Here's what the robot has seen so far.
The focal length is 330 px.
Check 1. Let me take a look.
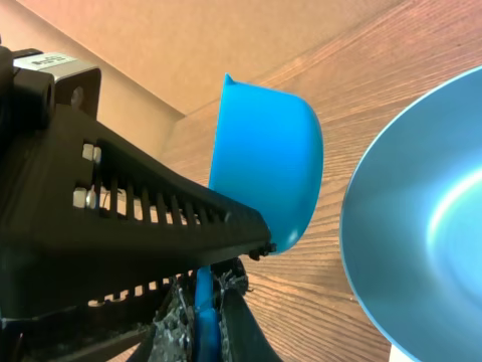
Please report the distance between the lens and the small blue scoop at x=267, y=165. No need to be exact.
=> 12 cm
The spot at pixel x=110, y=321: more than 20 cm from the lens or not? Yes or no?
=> no
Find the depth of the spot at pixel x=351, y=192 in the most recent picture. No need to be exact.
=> 23 cm
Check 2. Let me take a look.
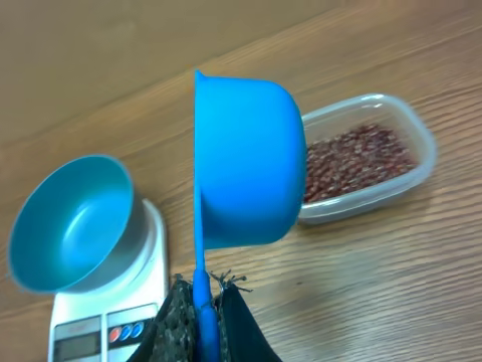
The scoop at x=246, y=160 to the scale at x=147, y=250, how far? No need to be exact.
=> 30 cm
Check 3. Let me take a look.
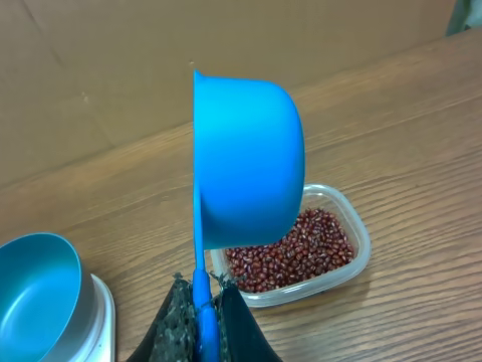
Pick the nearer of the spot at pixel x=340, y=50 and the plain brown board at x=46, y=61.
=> the plain brown board at x=46, y=61
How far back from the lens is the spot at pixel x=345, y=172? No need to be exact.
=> 48 cm
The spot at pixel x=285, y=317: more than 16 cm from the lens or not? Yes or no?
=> yes
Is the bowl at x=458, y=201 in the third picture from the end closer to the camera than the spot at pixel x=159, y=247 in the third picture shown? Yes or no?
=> yes
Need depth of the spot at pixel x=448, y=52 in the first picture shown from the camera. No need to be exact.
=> 34 cm
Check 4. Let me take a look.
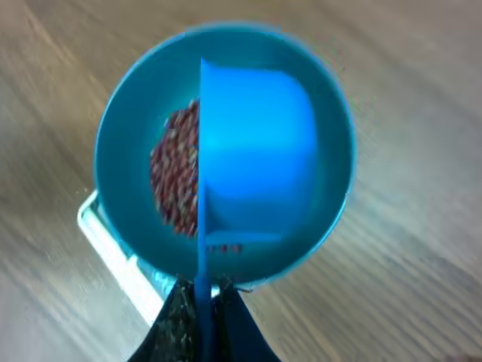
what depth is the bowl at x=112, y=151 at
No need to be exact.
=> 23 cm
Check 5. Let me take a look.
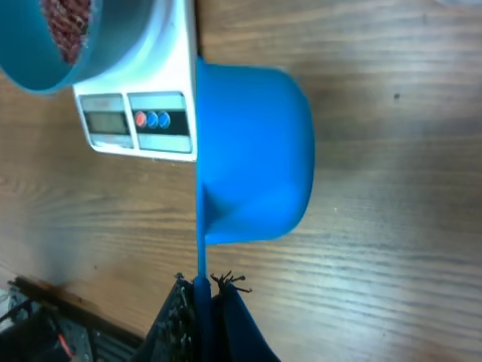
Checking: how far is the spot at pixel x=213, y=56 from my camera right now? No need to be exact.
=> 27 cm
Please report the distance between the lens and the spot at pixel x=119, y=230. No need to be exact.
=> 40 cm
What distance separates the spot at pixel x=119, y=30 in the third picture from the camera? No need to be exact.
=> 48 cm
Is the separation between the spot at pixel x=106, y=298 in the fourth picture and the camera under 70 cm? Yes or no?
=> yes
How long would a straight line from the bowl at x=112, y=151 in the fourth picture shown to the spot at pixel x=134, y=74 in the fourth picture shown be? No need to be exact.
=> 6 cm
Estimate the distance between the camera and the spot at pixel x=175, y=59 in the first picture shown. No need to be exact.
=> 67 cm
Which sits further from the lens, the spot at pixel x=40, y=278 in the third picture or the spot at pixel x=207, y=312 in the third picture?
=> the spot at pixel x=40, y=278 in the third picture
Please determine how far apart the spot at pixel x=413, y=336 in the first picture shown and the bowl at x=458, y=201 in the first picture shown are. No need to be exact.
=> 11 cm
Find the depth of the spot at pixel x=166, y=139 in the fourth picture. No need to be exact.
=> 26 cm
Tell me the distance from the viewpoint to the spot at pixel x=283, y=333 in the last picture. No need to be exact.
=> 32 cm
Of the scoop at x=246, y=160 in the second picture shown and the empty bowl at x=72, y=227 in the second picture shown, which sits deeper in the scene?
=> the empty bowl
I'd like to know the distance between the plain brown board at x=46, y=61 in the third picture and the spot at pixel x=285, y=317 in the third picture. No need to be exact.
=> 50 cm
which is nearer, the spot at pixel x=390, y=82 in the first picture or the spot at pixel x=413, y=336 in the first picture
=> the spot at pixel x=413, y=336 in the first picture
